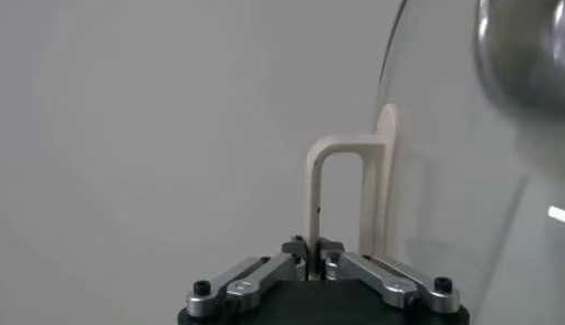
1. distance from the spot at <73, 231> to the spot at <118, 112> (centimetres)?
I get 22.0 cm.
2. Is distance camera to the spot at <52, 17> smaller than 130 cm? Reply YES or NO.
YES
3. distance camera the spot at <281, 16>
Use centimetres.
Depth: 50.7 cm.
